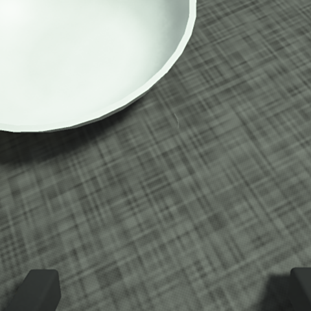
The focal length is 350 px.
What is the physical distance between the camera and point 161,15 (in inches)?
7.21

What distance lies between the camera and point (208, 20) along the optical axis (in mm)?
195

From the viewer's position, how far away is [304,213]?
0.138 metres

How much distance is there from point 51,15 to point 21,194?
109mm

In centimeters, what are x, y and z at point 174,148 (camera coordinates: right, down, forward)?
(0.9, -0.3, 16.0)

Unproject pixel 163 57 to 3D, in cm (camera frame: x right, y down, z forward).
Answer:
(0.4, -4.7, 16.6)

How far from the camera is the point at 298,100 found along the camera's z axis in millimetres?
163

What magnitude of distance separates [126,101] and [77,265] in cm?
6.8

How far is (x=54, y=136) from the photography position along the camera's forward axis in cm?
17.2

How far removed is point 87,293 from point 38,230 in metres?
0.035

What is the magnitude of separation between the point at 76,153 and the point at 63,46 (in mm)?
67

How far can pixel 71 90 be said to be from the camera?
17.9cm

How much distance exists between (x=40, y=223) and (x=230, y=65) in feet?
0.390

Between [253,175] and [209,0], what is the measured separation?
11.4cm

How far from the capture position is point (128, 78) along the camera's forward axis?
0.178 meters

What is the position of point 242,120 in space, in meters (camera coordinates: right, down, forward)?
(0.041, -0.016, 0.162)

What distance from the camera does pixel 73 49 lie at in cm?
19.3

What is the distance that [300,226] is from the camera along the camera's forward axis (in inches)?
5.34
